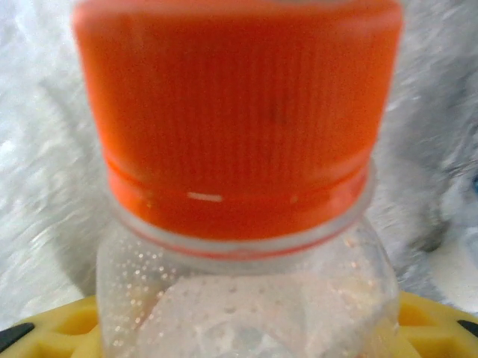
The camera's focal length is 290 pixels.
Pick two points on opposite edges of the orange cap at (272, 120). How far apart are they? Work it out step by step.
Real size ≈ 7.0 cm
Endpoints: (95, 120), (379, 120)
Apparent size = 379 − 95 = 284 px
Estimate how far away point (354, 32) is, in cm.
6.0
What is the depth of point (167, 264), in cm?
7.6
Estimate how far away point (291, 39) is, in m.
0.057
